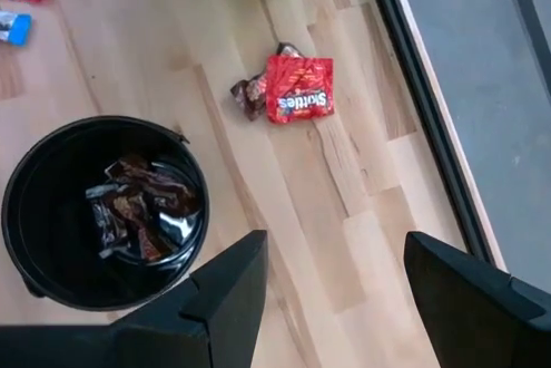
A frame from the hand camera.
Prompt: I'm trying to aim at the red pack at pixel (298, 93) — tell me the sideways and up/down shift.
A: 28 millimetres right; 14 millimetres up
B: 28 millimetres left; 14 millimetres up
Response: B: 28 millimetres left; 14 millimetres up

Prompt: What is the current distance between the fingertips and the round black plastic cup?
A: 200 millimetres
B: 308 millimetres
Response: B: 308 millimetres

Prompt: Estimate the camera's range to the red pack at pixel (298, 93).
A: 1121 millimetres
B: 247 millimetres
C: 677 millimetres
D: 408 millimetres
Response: D: 408 millimetres

